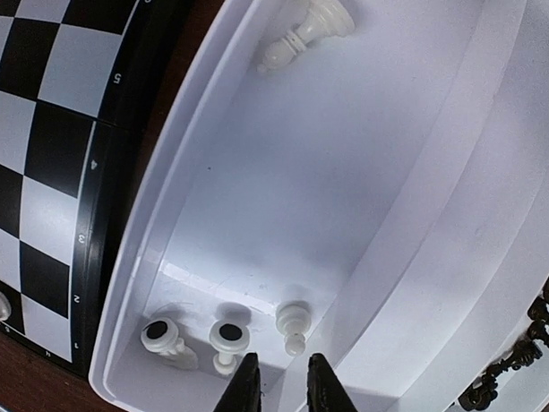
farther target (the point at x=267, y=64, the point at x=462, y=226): point at x=462, y=226
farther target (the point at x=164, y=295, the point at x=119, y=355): point at x=164, y=295
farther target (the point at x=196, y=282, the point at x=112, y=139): point at x=196, y=282
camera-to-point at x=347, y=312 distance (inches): 4.5
